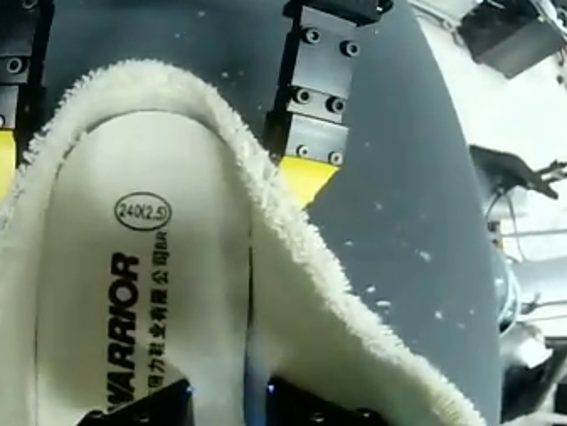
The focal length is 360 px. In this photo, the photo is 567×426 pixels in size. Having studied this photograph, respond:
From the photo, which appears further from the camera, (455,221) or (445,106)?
(445,106)

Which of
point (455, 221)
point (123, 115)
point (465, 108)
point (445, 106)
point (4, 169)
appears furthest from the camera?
point (465, 108)

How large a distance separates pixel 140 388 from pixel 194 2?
187 mm

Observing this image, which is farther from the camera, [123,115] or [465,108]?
[465,108]

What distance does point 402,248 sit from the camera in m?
0.180

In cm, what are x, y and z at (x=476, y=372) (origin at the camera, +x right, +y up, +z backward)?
(12.9, -9.6, -18.8)

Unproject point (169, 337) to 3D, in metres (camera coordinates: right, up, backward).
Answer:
(-0.035, -0.038, -0.100)

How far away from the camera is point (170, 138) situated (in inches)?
4.39

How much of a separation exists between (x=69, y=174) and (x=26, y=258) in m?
0.030

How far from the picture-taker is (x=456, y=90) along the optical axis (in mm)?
1631

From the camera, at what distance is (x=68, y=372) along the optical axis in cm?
8.6

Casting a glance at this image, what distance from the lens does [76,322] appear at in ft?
0.298

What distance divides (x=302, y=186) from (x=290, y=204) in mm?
18

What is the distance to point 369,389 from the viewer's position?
0.078 metres

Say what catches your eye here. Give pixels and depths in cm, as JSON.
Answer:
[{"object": "insole", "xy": [138, 334], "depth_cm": 9.7}]

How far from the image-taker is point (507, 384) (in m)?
0.758

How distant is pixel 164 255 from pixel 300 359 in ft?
0.169

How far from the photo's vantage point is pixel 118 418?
0.071 metres
